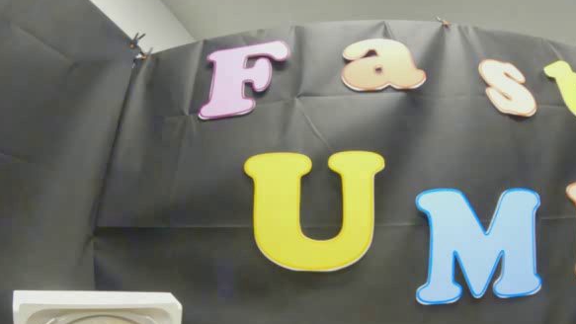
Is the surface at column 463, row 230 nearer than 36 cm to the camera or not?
no
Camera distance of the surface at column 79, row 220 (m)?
0.824 m
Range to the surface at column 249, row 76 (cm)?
102.9 cm
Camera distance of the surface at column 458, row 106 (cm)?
82.4 cm
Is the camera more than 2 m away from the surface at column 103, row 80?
no
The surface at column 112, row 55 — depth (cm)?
110.2 cm
